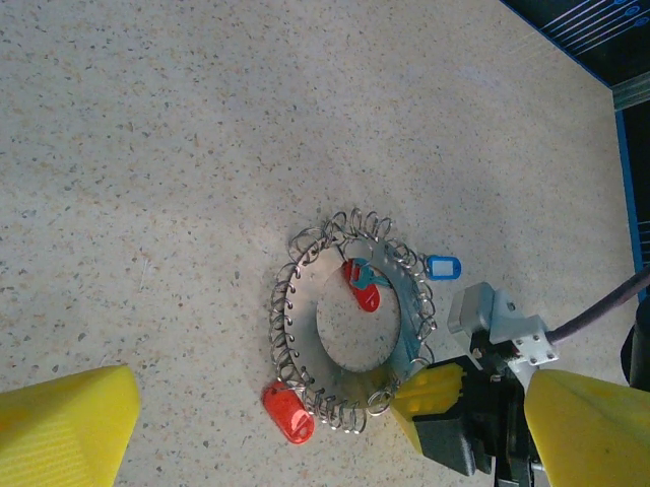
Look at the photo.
Counting only the direction the gripper points, the red key @ (369, 296) is ahead of the jaw tips by 0.200 metres.
Laterally, the red plastic tag @ (285, 408) lies away from the gripper tips by 0.030 metres left.
The side of the gripper that the red key @ (369, 296) is on is the right.
Depth-wise, along the approach, the red plastic tag @ (285, 408) lies in front of the fingers by 0.118 metres.
